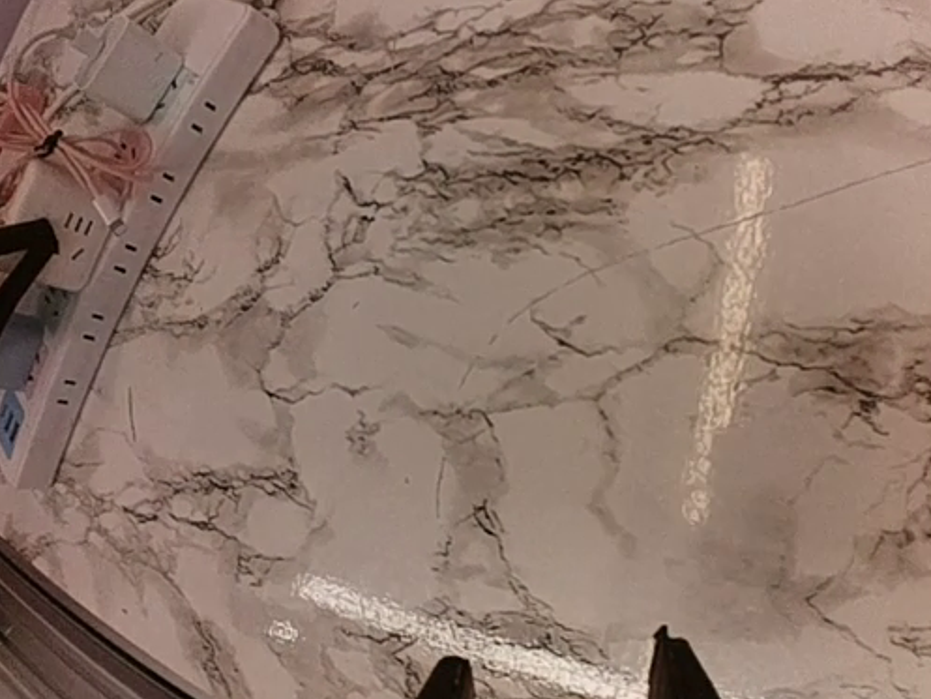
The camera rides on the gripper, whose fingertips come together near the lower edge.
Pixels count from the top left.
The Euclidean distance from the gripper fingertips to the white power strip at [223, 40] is 32.5 cm.
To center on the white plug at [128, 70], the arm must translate left.
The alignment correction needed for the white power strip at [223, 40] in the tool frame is 16.2 cm to the left and 11.1 cm up.
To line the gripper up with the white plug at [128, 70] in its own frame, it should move 20.4 cm to the left and 10.3 cm up.
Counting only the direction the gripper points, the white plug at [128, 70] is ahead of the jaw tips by 23.1 cm.
